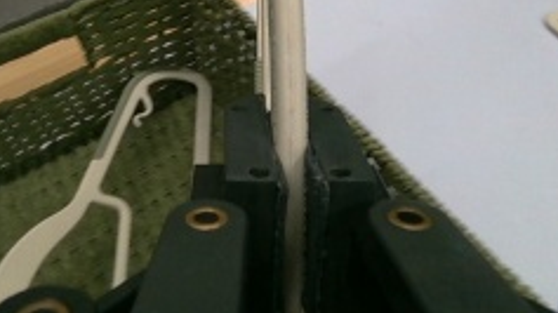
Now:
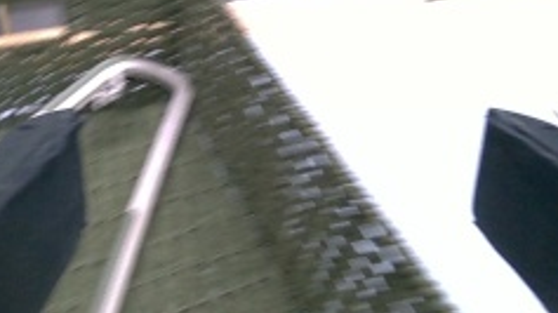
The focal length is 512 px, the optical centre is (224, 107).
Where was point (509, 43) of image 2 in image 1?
out of view
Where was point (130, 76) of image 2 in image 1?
[154, 84]
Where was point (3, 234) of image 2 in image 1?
on the gripper
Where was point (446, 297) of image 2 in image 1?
[514, 283]
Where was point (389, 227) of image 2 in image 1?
[453, 225]
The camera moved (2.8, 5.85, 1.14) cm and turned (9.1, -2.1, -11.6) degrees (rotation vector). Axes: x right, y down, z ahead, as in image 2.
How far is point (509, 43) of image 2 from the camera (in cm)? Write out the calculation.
Same point in image 1: out of view, so can't triangulate
Depth ≈ 52.3 cm
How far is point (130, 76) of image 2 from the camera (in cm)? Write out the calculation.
Same point in image 1: (154, 84)
Lens distortion: small
Corrected for the turn = (154, 84) rotated by (-9.1, 2.1, 11.6) degrees = (171, 153)
Parallax in y = 153 − 76 = 77 px
Pixels from centre = 153 − 107 = 46 px
Depth = (focal length × move down − pixels from centre × move ahead) / parallax = (512 × 5.85 − 46 × 1.14) / 77 = (2995.2 − 52.44) / 77 = 2942.76 / 77 = 38.2 cm
